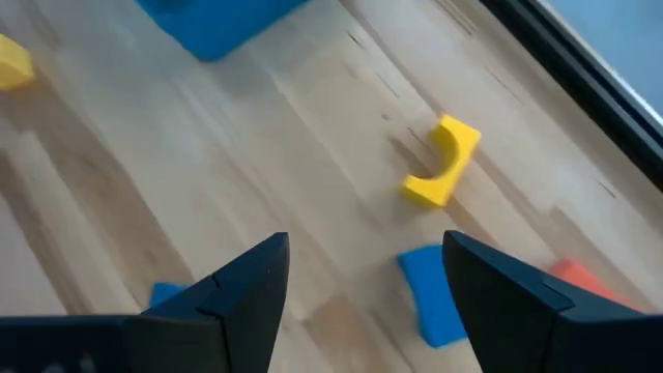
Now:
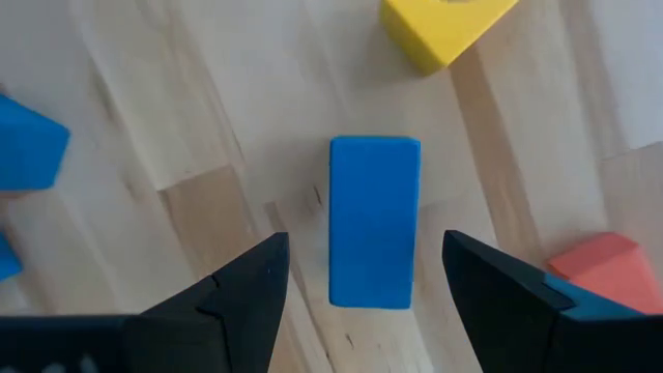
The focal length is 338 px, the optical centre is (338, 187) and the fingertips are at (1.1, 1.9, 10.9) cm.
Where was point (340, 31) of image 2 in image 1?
[377, 202]
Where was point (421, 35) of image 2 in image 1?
[423, 195]
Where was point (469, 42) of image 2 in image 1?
[447, 193]
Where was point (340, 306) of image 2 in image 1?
[436, 347]
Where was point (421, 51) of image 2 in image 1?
[425, 202]
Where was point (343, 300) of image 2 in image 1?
[439, 341]
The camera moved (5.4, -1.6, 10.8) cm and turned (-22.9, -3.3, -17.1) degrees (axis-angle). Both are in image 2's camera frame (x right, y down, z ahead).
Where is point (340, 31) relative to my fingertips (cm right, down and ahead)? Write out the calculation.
Same point in image 1: (377, 202)
Lens distortion: small
Without the rotation = (377, 202) rotated by (22.9, 3.3, 17.1) degrees = (414, 78)
Parallax in x = 414 - 340 = 74 px
Pixels from centre = 414 - 338 = 76 px
Depth = (focal length * move right - pixels from centre * move ahead) / parallax = (338 * 5.4 - 76 * 10.8) / 74 = (1825.2 - 820.8) / 74 = 1004.4 / 74 = 13.6 cm
Right of the camera = (x - centre x) * depth / focal length = (340 - 338) * 13.6 / 338 = 0.1 cm
Down from the camera = (y - centre y) * depth / focal length = (31 - 187) * 13.6 / 338 = -6.3 cm
From the fingertips = (right, down, depth) - fingertips = (0.1, -6.3, 13.6) - (1.1, 1.9, 10.9) = (-1.0, -8.2, 2.7) cm
Between the fingers? no
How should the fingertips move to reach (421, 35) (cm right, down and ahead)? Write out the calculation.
Same point in image 1: (423, 195)
Lens distortion: small
Without the rotation = (423, 195) rotated by (22.9, 3.3, 17.1) degrees = (464, 86)
Parallax in y = 86 - 35 = 51 px
Pixels from centre = 86 - 187 = -101 px
Depth = (focal length * move down - pixels from centre * move ahead) / parallax = (338 * (-1.6) - (-101) * 10.8) / 51 = (-540.8 - (-1090.8)) / 51 = 550 / 51 = 10.8 cm
Right of the camera = (x - centre x) * depth / focal length = (421 - 338) * 10.8 / 338 = 2.7 cm
Down from the camera = (y - centre y) * depth / focal length = (35 - 187) * 10.8 / 338 = -4.9 cm
From the fingertips = (right, down, depth) - fingertips = (2.7, -4.9, 10.8) - (1.1, 1.9, 10.9) = (1.6, -6.8, -0.1) cm
Between the fingers? no
